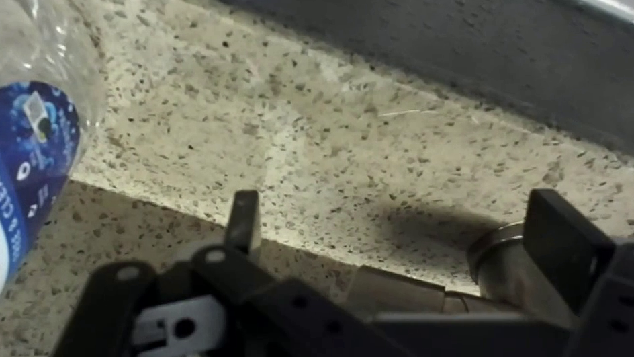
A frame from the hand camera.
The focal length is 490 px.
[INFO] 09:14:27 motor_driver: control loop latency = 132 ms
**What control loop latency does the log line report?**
132 ms

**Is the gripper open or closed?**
The gripper is open, with its two fingers spread apart.

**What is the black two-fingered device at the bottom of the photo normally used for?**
Grasping and holding objects

**Does the speckled counter @ (307, 120) sit beyond the 350mm mark from the camera?**
No.

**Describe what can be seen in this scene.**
A black gripper with two fingers reaches over a pale surface covered in dark speckles. A clear plastic bottle with a blue label is partly visible on the left, and a shiny metal object sits at the lower right. A dark grey band runs along the top right.

